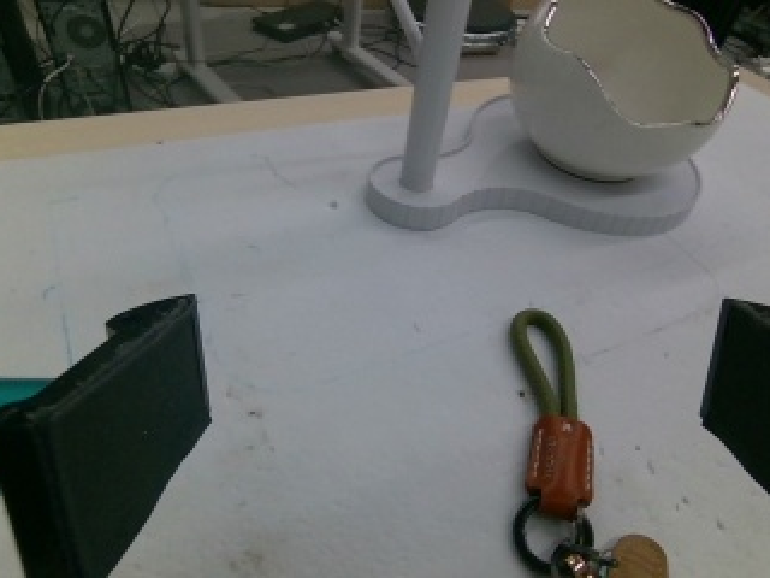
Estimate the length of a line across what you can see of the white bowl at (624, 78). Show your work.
Actual size ~ 13.4 cm
Opposite edges: (511, 90), (735, 90)
Apparent size = 735 - 511 = 224 px
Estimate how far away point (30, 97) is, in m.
1.256
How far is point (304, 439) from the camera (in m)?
0.203
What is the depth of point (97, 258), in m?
0.254
